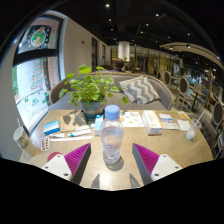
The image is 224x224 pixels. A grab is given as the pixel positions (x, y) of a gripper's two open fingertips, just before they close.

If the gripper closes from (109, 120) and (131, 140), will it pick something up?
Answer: No

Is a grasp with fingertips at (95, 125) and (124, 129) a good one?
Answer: No

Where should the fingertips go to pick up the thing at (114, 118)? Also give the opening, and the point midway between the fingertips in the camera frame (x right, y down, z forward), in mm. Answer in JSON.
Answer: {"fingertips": [[99, 121], [124, 122]], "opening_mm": 58, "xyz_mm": [-1, 24, 196]}

